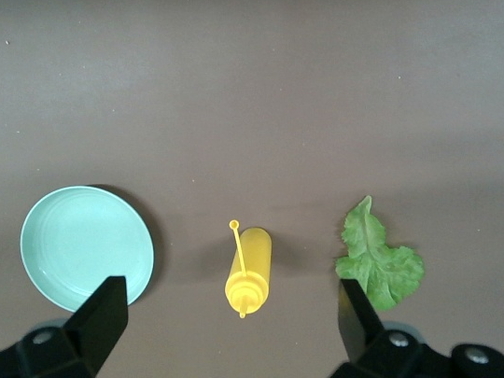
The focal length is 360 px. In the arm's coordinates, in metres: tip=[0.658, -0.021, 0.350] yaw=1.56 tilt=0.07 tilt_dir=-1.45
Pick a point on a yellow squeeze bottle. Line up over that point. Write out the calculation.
Yellow squeeze bottle: at (248, 284)
Spot straight below the gripper: (266, 167)
Error right in the picture ~ -0.014 m
Error up in the picture ~ -0.104 m
Picture right, in the arm's axes = (cos(yaw), sin(yaw)) = (cos(1.56), sin(1.56)) = (0.011, 1.000)
Picture up, in the arm's axes = (-sin(yaw), cos(yaw)) = (-1.000, 0.011)
Move = error right * picture right + error up * picture up = -0.014 * (0.011, 1.000) + (-0.104) * (-1.000, 0.011) = (0.104, -0.015) m
Goal = tip + move = (0.658, -0.021) + (0.104, -0.015) = (0.762, -0.036) m
Distance to move = sqrt(0.104**2 + (-0.015)**2) = 0.105 m
Lined up to begin with (within 0.02 m)? 0.105 >= 0.02, so no
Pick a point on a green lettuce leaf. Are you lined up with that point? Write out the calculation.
Green lettuce leaf: at (389, 273)
Spot straight below the gripper: (266, 167)
Error right in the picture ~ 0.176 m
Error up in the picture ~ -0.153 m
Picture right, in the arm's axes = (cos(yaw), sin(yaw)) = (cos(1.56), sin(1.56)) = (0.011, 1.000)
Picture up, in the arm's axes = (-sin(yaw), cos(yaw)) = (-1.000, 0.011)
Move = error right * picture right + error up * picture up = 0.176 * (0.011, 1.000) + (-0.153) * (-1.000, 0.011) = (0.155, 0.174) m
Goal = tip + move = (0.658, -0.021) + (0.155, 0.174) = (0.813, 0.153) m
Distance to move = sqrt(0.155**2 + 0.174**2) = 0.233 m
Lined up (within 0.02 m)? 0.233 >= 0.02, so no
